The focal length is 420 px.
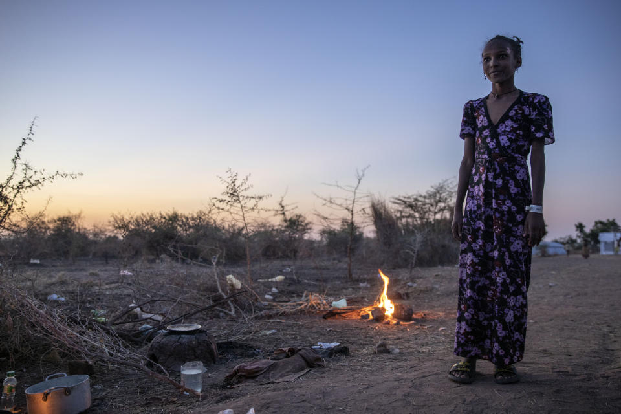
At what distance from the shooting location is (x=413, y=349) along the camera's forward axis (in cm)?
418

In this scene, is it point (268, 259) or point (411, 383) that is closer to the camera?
point (411, 383)

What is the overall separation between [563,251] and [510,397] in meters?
26.4

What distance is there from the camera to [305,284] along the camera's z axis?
10.1m

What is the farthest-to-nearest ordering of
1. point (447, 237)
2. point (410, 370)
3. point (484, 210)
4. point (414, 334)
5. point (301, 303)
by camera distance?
1. point (447, 237)
2. point (301, 303)
3. point (414, 334)
4. point (410, 370)
5. point (484, 210)

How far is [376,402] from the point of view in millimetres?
2391

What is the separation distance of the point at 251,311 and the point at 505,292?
4.41m

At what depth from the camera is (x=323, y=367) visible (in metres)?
3.46

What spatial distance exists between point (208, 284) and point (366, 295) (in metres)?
3.45

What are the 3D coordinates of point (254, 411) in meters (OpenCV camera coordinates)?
(-0.32, 1.17, 2.40)

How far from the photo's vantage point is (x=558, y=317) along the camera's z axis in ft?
17.9

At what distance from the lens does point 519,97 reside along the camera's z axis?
260cm

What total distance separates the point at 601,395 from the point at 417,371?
3.57 feet

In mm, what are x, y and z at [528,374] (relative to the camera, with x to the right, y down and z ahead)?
(1350, 1038, 2594)

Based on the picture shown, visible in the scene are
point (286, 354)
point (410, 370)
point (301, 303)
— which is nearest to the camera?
point (410, 370)

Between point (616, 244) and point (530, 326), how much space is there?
2554 cm

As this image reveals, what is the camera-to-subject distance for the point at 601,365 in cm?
288

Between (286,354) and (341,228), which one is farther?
(341,228)

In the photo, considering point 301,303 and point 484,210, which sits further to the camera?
point 301,303

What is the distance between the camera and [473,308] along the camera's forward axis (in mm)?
2545

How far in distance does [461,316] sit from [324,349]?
5.54ft

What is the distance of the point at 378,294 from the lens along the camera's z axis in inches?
350

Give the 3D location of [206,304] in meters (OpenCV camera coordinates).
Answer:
(-1.48, 1.38, 5.96)
